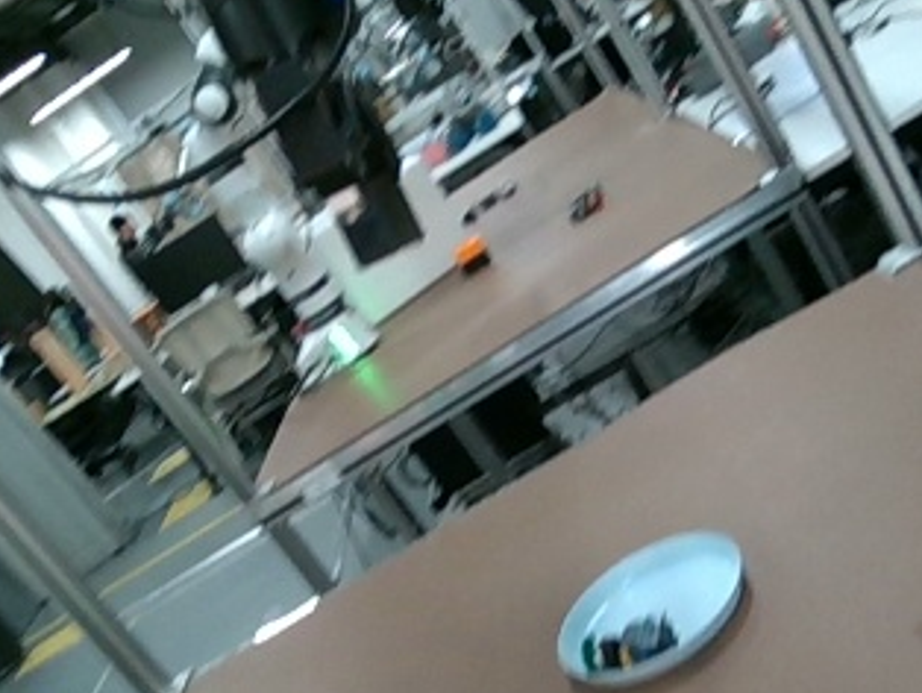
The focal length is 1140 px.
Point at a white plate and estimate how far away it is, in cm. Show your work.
Location: (682, 577)
Edge pixels: (569, 674), (738, 547)
Size in pixels = √((738 − 569)² + (674 − 547)²) = 211 px
Real size ≈ 18.9 cm
Depth = focal length × real size / size in pixels = 1140 × 18.9 / 211 = 102.1 cm
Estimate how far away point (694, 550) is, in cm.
105.6
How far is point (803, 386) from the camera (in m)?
1.257
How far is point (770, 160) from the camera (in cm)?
205.3
